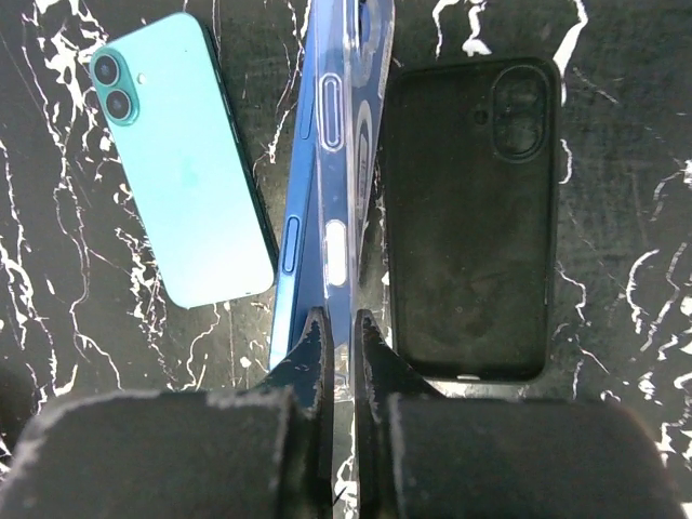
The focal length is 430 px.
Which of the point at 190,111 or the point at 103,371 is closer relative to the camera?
the point at 190,111

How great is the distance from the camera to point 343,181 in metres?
0.113

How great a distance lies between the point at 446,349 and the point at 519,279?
52 millimetres

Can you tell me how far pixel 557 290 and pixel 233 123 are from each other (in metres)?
0.181

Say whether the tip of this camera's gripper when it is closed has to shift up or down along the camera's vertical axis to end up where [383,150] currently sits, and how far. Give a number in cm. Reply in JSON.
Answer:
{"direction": "up", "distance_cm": 7.4}

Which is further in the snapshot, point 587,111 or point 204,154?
point 204,154

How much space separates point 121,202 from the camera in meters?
0.248

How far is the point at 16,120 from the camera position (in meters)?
0.251

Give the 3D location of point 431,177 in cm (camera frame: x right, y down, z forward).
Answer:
(3.9, -4.1, 20.1)

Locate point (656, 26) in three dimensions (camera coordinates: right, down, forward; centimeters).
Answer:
(12.4, -9.6, 16.9)

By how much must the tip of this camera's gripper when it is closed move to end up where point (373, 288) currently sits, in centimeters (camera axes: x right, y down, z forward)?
(1.4, -0.7, 7.5)

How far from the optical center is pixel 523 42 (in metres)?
0.181

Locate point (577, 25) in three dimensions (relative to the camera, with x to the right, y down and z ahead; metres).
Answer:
(0.095, -0.100, 0.175)

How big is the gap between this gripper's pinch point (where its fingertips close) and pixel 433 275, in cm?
7.7

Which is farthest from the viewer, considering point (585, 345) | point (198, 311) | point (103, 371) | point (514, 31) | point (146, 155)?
point (103, 371)

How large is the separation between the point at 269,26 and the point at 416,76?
3.01 inches

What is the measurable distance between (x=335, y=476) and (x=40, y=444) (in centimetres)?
25.6

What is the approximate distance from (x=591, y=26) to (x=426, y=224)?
107mm

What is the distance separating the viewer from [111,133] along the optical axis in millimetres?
230

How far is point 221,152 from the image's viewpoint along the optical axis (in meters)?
0.218

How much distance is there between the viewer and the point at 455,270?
209 millimetres

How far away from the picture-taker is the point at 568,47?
17.8 centimetres

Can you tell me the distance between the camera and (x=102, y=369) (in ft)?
0.931

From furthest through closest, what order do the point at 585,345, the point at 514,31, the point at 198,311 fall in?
the point at 198,311, the point at 585,345, the point at 514,31

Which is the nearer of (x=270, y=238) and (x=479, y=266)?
(x=479, y=266)

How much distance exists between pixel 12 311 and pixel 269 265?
203 mm

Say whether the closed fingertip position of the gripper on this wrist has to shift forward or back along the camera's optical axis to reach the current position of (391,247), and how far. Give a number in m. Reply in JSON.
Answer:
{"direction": "forward", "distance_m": 0.065}
